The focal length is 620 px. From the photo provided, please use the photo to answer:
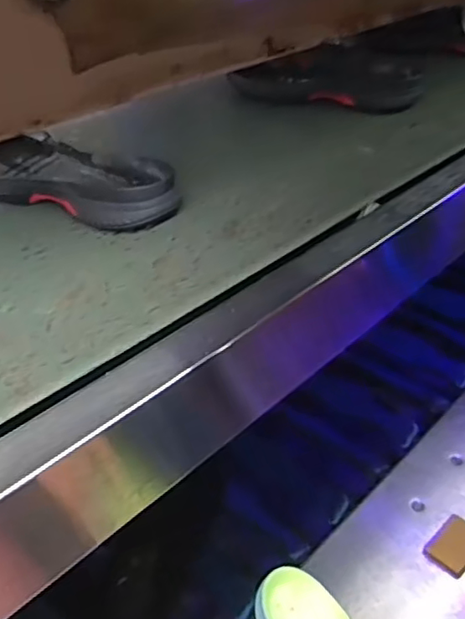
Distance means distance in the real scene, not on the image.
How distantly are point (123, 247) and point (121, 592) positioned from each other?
0.389m

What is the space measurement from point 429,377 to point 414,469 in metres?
0.312

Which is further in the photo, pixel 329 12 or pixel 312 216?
pixel 312 216

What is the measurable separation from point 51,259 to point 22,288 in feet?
0.172

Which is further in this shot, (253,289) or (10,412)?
(253,289)

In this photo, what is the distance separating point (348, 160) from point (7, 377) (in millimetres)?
494

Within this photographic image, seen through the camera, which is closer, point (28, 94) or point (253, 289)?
point (28, 94)

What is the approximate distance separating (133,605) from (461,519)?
1.409 ft

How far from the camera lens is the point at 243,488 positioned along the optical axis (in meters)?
0.911

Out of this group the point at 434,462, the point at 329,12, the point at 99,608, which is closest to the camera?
the point at 329,12

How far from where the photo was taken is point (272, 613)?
0.684 metres

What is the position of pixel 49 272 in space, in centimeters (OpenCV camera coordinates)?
(-16.2, -3.2, 56.3)

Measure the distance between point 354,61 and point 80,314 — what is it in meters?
0.737

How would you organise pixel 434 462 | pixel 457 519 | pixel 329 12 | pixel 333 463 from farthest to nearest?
pixel 333 463 → pixel 434 462 → pixel 457 519 → pixel 329 12

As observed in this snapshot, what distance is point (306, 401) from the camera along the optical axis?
1.093 m

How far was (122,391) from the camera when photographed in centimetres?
39.7

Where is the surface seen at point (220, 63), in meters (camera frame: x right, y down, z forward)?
(-0.004, -0.079, 0.205)

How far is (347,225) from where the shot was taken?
0.605 meters

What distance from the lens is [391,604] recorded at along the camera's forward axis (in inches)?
28.12

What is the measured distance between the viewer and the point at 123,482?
74.4cm

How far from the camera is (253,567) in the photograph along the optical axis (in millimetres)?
836

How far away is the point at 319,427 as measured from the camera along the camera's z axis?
104.8 cm

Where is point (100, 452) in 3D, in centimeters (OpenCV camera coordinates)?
(-15.7, 17.2, 74.4)
